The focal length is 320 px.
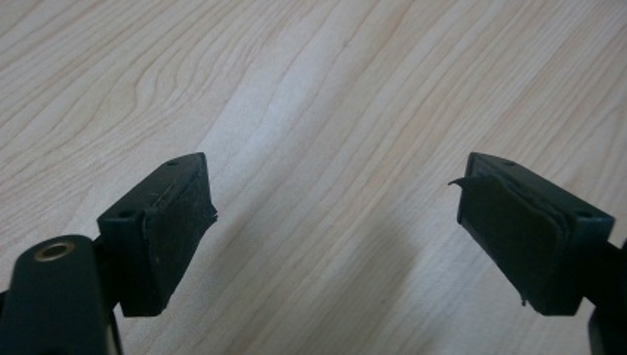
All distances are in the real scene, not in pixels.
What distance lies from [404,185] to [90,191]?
0.385 ft

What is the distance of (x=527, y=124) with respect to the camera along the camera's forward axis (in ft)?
0.461

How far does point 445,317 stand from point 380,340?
2.4cm

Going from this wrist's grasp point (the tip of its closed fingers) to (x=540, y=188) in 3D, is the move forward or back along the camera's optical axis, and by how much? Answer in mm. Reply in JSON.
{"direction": "back", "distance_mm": 37}

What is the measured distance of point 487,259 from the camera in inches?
4.63

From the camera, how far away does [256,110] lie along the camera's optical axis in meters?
0.133

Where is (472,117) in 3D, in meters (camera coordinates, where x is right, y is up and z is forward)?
(0.069, 0.026, 0.139)

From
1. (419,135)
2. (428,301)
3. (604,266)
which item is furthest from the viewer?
(419,135)

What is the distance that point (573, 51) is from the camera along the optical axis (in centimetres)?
15.9

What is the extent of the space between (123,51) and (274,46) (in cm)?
6.6

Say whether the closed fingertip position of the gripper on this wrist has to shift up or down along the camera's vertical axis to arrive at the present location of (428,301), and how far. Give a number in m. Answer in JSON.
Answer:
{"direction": "down", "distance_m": 0.041}

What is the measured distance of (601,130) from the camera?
0.143 m

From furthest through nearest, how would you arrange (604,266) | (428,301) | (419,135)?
1. (419,135)
2. (428,301)
3. (604,266)

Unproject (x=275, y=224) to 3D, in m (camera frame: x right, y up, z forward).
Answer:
(-0.014, -0.017, 0.117)

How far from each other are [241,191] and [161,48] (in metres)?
0.077

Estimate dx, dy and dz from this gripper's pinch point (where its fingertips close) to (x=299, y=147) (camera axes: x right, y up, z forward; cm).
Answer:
(-1.6, 1.4, 1.7)

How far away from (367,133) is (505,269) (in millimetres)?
71

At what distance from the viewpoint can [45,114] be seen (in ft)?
0.413

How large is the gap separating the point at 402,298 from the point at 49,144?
0.143 metres

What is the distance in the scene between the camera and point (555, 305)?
69mm

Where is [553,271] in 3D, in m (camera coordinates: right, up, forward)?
(0.051, -0.020, 0.067)

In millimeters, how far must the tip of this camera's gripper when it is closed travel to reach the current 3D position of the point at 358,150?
24

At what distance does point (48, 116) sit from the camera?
0.413ft

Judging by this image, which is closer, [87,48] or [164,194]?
[164,194]

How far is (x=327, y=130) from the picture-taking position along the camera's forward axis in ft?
0.432

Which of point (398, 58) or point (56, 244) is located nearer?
point (56, 244)

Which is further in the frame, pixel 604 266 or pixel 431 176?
pixel 431 176
